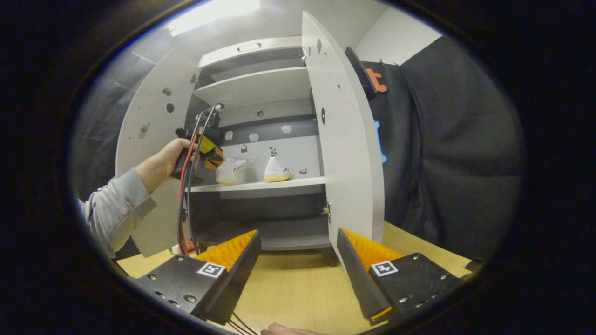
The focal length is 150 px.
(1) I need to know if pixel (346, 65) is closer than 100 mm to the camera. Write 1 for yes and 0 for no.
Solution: 0
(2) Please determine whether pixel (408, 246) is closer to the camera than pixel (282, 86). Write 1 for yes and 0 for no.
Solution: 1
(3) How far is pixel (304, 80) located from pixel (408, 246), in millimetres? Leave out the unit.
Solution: 861
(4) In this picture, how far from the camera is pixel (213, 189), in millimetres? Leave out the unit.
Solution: 385
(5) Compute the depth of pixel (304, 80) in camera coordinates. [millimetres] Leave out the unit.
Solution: 509
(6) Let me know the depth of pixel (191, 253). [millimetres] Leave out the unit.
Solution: 402
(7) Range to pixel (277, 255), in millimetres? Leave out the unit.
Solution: 472
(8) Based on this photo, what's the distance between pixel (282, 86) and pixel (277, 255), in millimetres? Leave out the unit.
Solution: 777
